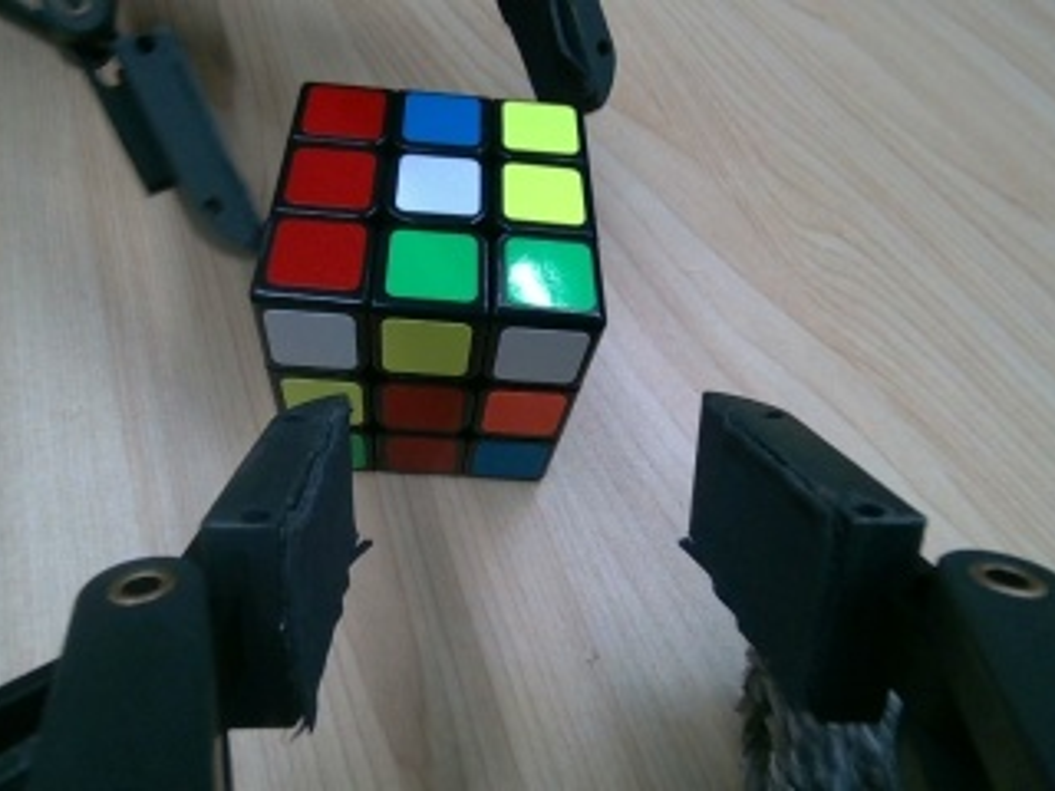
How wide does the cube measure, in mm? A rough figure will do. To fit around the cube, the fingers should spread 47 millimeters.
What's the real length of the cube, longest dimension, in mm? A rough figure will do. End to end, the cube spans about 74 millimeters.
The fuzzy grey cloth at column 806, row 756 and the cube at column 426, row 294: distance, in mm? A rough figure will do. Measured in 3D, the distance from the fuzzy grey cloth at column 806, row 756 to the cube at column 426, row 294 is 84 millimeters.
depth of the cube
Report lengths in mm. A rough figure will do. From the viewpoint of this photo, the cube is 97 millimeters away.
